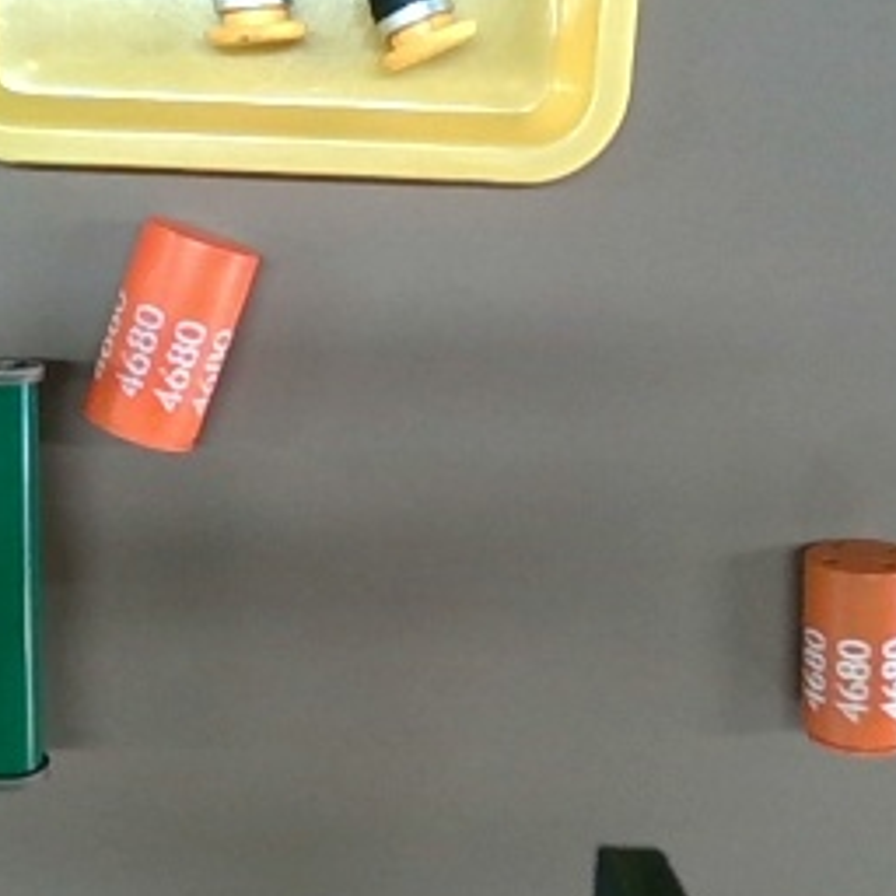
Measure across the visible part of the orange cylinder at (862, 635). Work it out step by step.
True size ≈ 8.7 cm
Opposite edges: (862, 540), (862, 754)
Size in the image = 754 - 540 = 214 px
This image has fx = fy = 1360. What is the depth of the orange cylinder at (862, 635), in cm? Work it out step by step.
Distance from the camera = focal length * true size / size in the image = 1360 * 8.7 / 214 = 55.3 cm
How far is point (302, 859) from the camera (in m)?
0.59
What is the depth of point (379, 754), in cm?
58.6
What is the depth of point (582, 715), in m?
0.59
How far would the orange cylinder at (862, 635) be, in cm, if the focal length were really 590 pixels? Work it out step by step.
Distance from the camera = focal length * true size / size in the image = 590 * 8.7 / 214 = 24.0 cm
